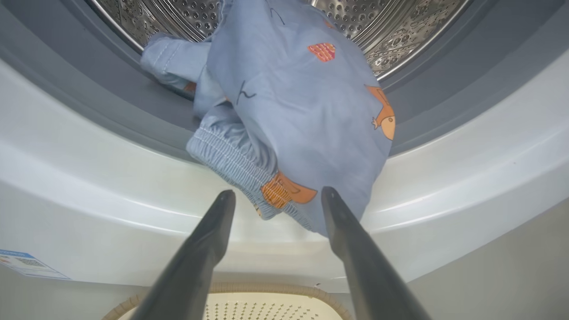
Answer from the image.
Input: Pixel (267, 260): less than 50 cm from camera?
Output: yes
Input: Which is the more faraway one, pixel (269, 195) or pixel (371, 209)?
Output: pixel (371, 209)
Input: Could you figure out which of pixel (372, 146) and pixel (78, 169) is farther away?
Output: pixel (78, 169)
Input: What's the distance from my viewpoint to the grey rubber seal near (111, 106)? [centimeters] Round it.
Output: 12 cm
Input: Need depth of pixel (83, 76) from the camera. [centimeters] Round it.
Output: 11 cm
Input: How much distance separates the camera from pixel (427, 169)? [centimeters] Round it.
Output: 17 cm
Input: In the actual world, the grey rubber seal near (111, 106) is how far from pixel (427, 169)? [centimeters] Round it.
Output: 22 cm
